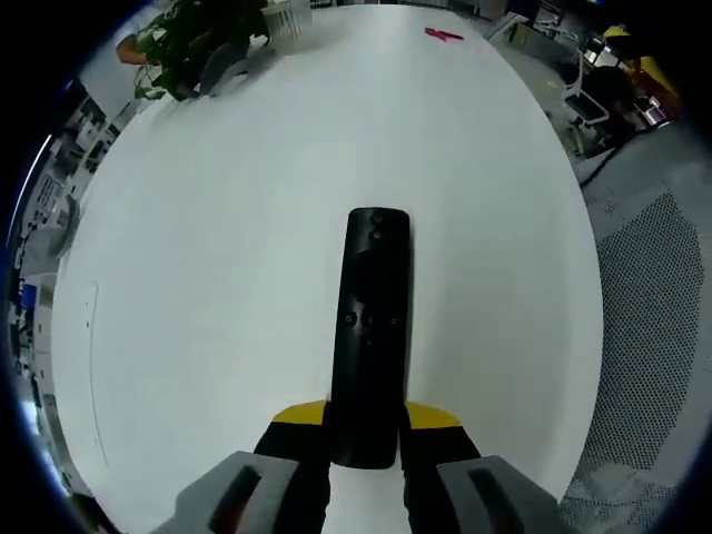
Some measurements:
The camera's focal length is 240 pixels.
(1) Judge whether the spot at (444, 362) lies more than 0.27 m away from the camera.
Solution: no
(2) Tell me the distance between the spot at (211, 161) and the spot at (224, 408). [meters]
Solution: Looks like 0.228 m.
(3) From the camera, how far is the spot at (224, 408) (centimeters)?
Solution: About 12.4 cm from the camera.
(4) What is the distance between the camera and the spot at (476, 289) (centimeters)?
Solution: Approximately 13.7 cm.
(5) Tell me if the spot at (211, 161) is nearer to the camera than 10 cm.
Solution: no
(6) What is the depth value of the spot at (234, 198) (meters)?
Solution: Around 0.162 m.
